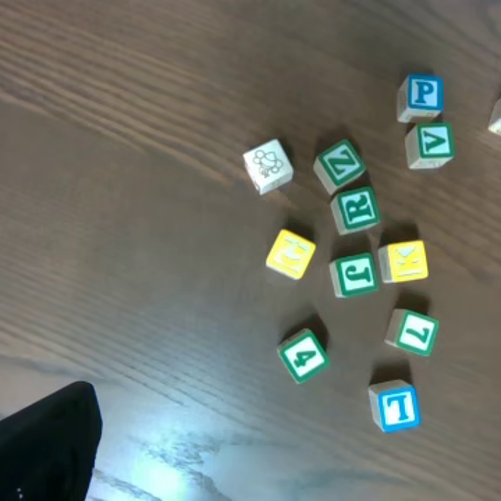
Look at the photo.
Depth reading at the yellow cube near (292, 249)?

35.1cm

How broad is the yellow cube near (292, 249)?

3.0cm

